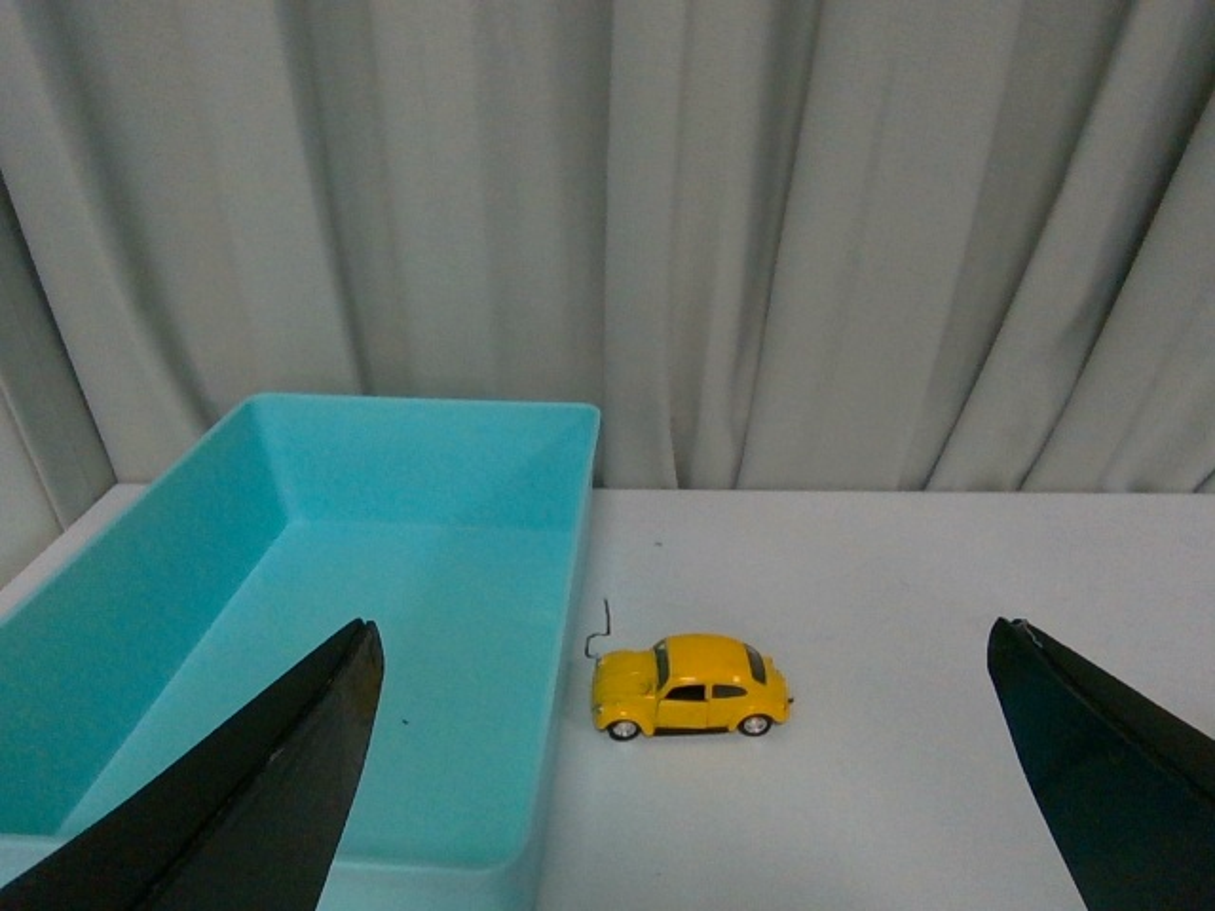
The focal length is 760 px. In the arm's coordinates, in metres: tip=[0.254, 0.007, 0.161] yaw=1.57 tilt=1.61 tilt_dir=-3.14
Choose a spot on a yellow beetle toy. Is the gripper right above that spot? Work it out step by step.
Yellow beetle toy: at (686, 686)
Where the gripper would land: below the image
Offset right in the image ≈ 0.037 m
Offset up in the image ≈ 0.211 m
Image right, in the arm's axes = (cos(yaw), sin(yaw)) = (cos(1.57), sin(1.57)) = (0.001, 1.000)
Image up, in the arm's axes = (-sin(yaw), cos(yaw)) = (-1.000, 0.001)
Move = offset right · image right + offset up · image up = 0.037 · (0.001, 1.000) + 0.211 · (-1.000, 0.001) = (-0.211, 0.037) m
Target = tip + move = (0.254, 0.007) + (-0.211, 0.037) = (0.043, 0.044) m
Distance to move = √((-0.211)² + 0.037²) = 0.214 m
Lined up (within 0.02 m)? 0.214 ≥ 0.02, so no
